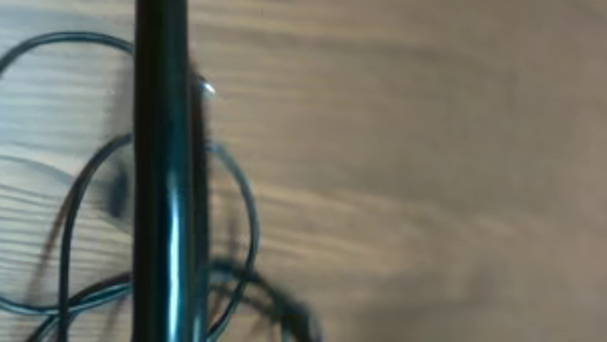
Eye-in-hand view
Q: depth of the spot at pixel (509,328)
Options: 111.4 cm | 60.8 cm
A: 60.8 cm
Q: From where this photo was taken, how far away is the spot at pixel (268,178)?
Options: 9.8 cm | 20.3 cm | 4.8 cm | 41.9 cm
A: 41.9 cm
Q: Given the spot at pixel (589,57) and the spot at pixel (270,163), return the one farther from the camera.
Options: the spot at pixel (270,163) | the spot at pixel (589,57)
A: the spot at pixel (589,57)
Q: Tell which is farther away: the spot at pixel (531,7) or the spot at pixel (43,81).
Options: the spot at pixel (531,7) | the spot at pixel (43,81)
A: the spot at pixel (531,7)
